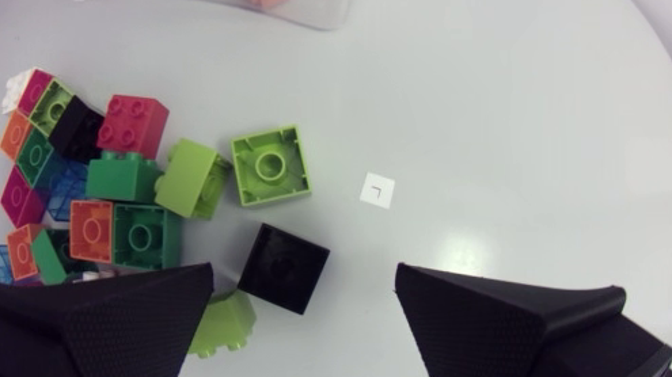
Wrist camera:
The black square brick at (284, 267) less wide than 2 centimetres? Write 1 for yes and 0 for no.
0
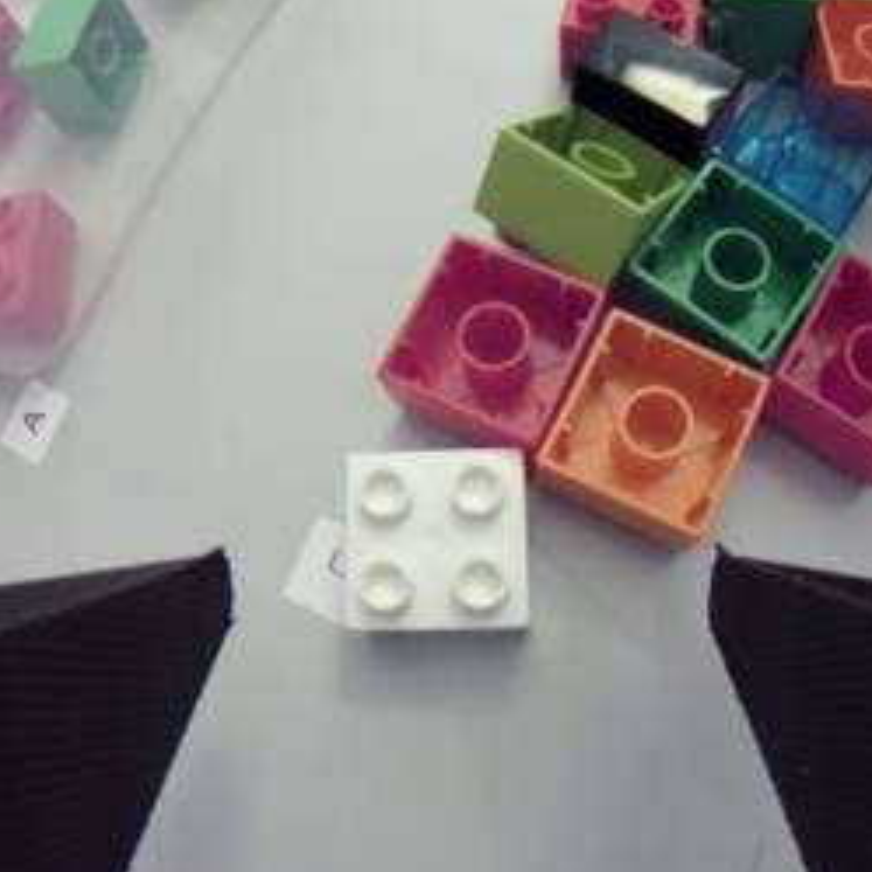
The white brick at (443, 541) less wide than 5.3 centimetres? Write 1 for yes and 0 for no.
1
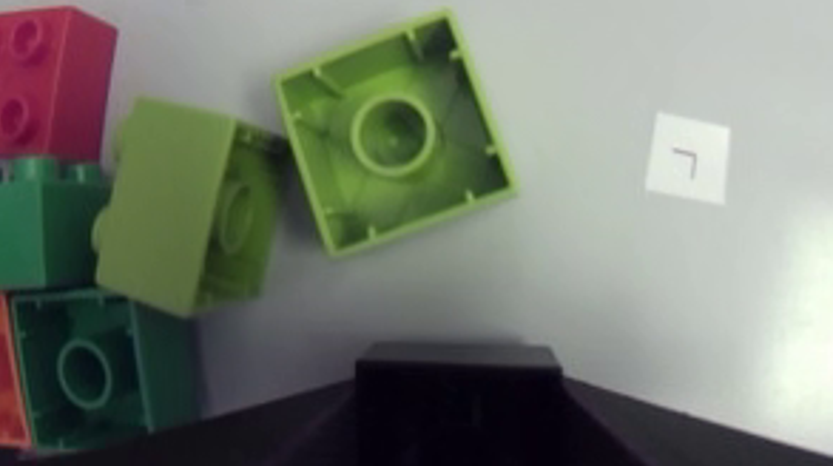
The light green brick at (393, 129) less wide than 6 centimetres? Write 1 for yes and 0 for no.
1
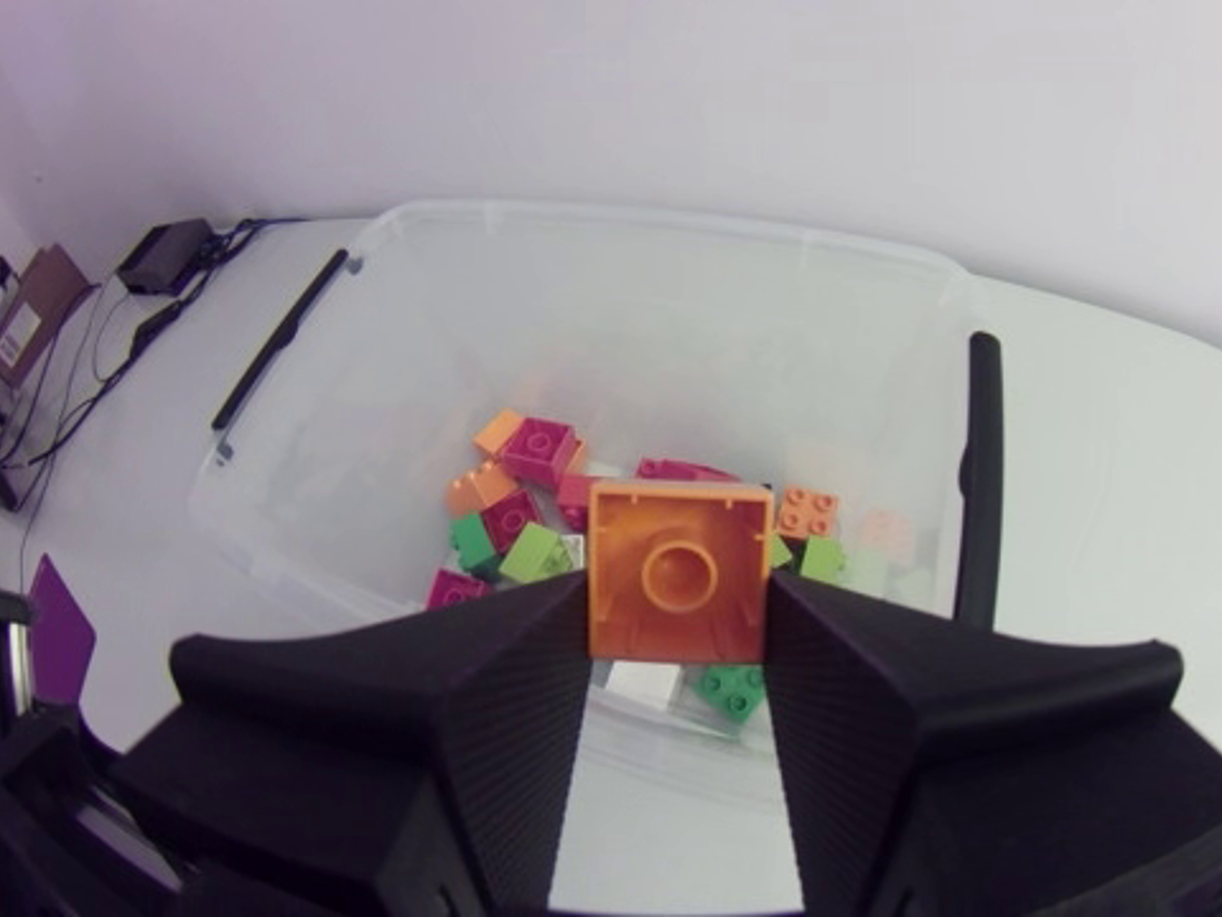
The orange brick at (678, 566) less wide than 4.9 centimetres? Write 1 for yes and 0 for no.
1
